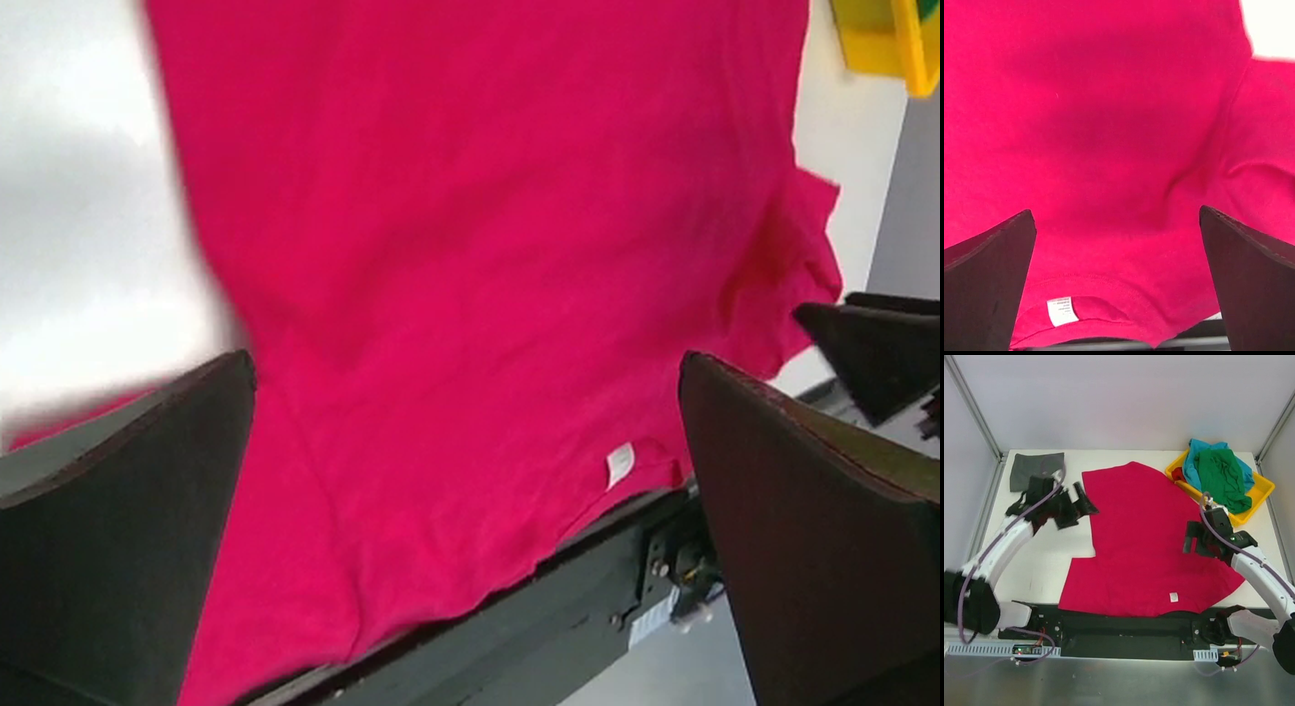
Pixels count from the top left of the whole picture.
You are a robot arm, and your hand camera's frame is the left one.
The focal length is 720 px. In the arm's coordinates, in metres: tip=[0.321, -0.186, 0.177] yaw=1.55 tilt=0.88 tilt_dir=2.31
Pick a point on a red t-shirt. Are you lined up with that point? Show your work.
Red t-shirt: at (487, 201)
Where the gripper would land if lowered straight down: (179, 230)
Offset right in the picture ≈ 0.148 m
Offset up in the picture ≈ -0.008 m (measured parallel to the ground, though from here the point appears above the landing spot)
Picture right, in the arm's axes = (cos(yaw), sin(yaw)) = (cos(1.55), sin(1.55)) = (0.021, 1.000)
Picture up, in the arm's axes = (-sin(yaw), cos(yaw)) = (-1.000, 0.021)
Move = offset right * picture right + offset up * picture up = 0.148 * (0.021, 1.000) + (-0.008) * (-1.000, 0.021) = (0.011, 0.148) m
New position = tip + move = (0.321, -0.186) + (0.011, 0.148) = (0.332, -0.038) m
Distance to move = sqrt(0.011^2 + 0.148^2) = 0.148 m
Lined up (within 0.02 m)? 0.148 >= 0.02, so no
